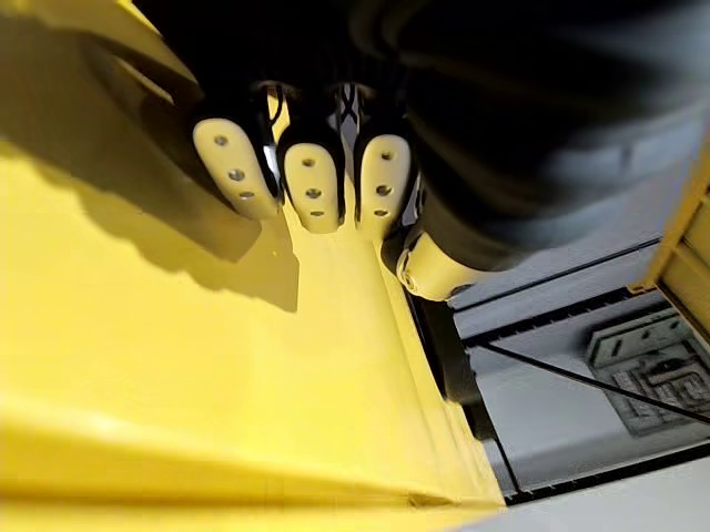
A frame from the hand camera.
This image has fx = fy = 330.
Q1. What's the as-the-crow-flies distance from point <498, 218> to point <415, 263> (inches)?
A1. Approximately 1.4 in

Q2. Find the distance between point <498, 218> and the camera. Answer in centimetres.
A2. Approximately 6.0 cm

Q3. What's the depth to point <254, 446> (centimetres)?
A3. Approximately 9.0 cm

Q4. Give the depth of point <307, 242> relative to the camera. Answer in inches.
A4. Approximately 6.5 in

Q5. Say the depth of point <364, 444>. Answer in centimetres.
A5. Approximately 13.0 cm

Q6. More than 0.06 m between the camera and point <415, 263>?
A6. Yes

